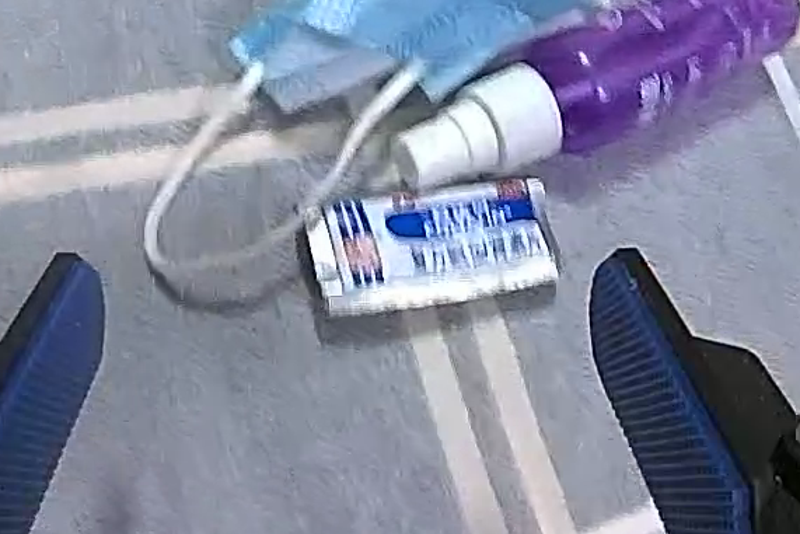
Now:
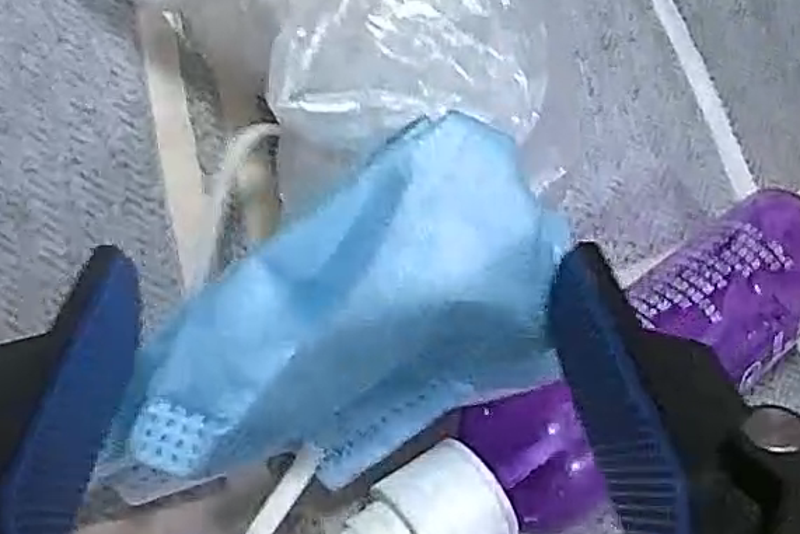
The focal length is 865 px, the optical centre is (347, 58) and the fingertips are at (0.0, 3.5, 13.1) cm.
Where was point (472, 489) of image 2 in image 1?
[533, 91]
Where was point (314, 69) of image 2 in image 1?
out of view
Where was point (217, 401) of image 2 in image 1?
out of view
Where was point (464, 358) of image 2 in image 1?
out of view
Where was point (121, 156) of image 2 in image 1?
out of view
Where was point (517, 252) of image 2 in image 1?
out of view
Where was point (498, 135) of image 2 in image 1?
out of view
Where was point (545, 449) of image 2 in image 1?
[587, 85]
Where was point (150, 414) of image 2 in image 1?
out of view
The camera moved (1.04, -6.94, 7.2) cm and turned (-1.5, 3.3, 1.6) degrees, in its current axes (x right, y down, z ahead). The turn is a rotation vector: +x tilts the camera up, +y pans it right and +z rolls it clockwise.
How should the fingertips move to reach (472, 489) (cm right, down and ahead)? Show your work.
Match in image 1: (533, 91)
Lens distortion: too large to triangulate
Depth by eye ~ 12.6 cm
Right of the camera ~ 2.0 cm
Down from the camera ~ 7.0 cm
From the fingertips = (right, down, depth) - fingertips = (2.0, 7.0, 12.6) - (0.0, 3.5, 13.1) = (2.0, 3.5, -0.5) cm
Is that point where the fingertips would close? no
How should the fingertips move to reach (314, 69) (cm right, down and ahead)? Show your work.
Match in image 1: out of view, so can't triangulate
Depth by eye ~ 14.0 cm
Right of the camera = (x - centre x) * depth / focal length = (314 - 347) * 14.0 / 865 = -0.5 cm
Down from the camera = (y - centre y) * depth / focal length = (69 - 58) * 14.0 / 865 = 0.2 cm
From the fingertips = (right, down, depth) - fingertips = (-0.5, 0.2, 14.0) - (0.0, 3.5, 13.1) = (-0.5, -3.3, 0.9) cm
Is that point where the fingertips would close? no
